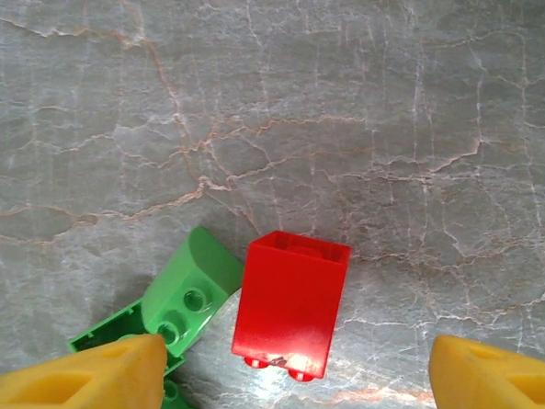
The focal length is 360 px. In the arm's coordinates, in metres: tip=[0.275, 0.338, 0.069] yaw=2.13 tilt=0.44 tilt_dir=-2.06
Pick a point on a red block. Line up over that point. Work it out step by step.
Red block: at (289, 308)
Going straight down, the gripper lands at: (312, 326)
Gap right in the picture ≈ -0.007 m
Gap up in the picture ≈ 0.006 m
Picture right, in the arm's axes = (cos(yaw), sin(yaw)) = (cos(2.13), sin(2.13)) = (-0.531, 0.848)
Picture up, in the arm's axes = (-sin(yaw), cos(yaw)) = (-0.848, -0.531)
Move = gap right × picture right + gap up × picture up = -0.007 × (-0.531, 0.848) + 0.006 × (-0.848, -0.531) = (-0.001, -0.009) m
Target = tip + move = (0.275, 0.338) + (-0.001, -0.009) = (0.274, 0.329) m
Length of the move = √((-0.001)² + (-0.009)²) = 0.009 m
Lined up to begin with (within 0.02 m)? 0.009 < 0.02, so yes
